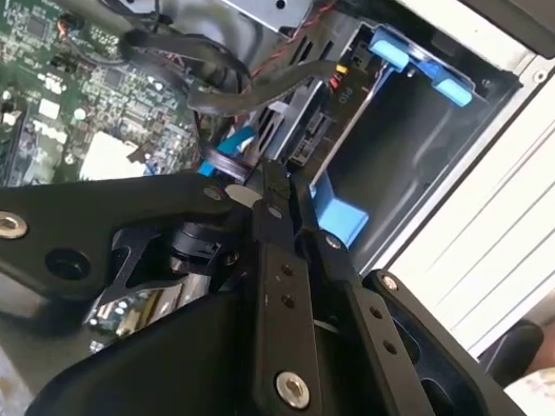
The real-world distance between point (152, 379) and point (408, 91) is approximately 244 mm.
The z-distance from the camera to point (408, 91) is 262 mm.
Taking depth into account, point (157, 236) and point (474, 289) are 416 mm apart.
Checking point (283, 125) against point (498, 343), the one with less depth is point (283, 125).
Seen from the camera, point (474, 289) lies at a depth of 436 mm.
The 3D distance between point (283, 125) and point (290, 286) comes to 141 mm.
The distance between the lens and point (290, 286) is 88 mm.
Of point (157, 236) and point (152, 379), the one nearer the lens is point (152, 379).
